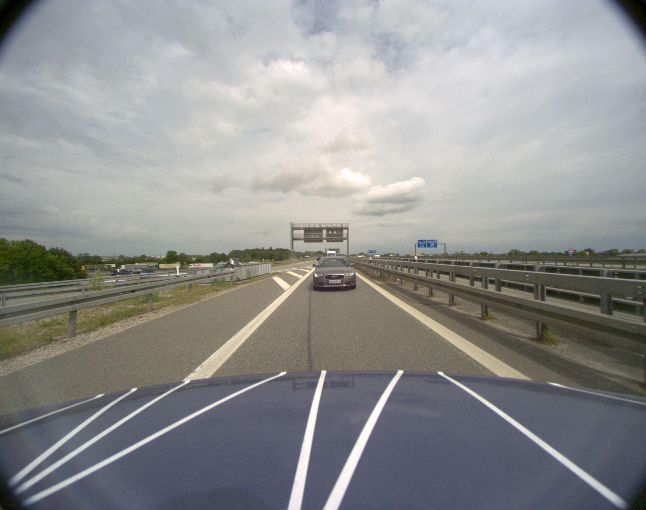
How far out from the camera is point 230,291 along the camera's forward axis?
10935 mm

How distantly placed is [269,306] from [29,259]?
10268cm

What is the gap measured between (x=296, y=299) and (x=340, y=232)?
55.8 m

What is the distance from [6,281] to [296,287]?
104 m

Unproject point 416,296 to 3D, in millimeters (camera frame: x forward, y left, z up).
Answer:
(8874, -3621, -1511)

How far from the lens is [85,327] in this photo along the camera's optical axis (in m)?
5.81

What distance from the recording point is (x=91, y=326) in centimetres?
602

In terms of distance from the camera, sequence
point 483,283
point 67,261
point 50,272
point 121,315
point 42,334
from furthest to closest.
point 67,261 > point 50,272 > point 121,315 > point 42,334 > point 483,283

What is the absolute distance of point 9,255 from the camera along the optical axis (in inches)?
2543

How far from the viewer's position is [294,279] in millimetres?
15458

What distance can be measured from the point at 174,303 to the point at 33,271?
100209mm

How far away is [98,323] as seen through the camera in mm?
6225

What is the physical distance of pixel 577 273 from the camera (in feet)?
51.5

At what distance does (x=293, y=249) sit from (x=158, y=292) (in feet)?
183

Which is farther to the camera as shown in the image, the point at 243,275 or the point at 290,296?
the point at 243,275

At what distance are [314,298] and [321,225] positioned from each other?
184 feet

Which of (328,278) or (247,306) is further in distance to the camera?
(328,278)

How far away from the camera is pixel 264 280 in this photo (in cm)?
1564

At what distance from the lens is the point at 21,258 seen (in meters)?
65.8

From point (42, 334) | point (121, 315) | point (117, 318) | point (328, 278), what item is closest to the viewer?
point (42, 334)

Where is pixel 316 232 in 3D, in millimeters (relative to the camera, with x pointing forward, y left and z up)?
(63828, 2239, 7107)

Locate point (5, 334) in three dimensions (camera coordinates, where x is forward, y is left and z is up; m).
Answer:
(3.54, 4.98, -1.20)

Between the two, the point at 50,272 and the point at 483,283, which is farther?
the point at 50,272
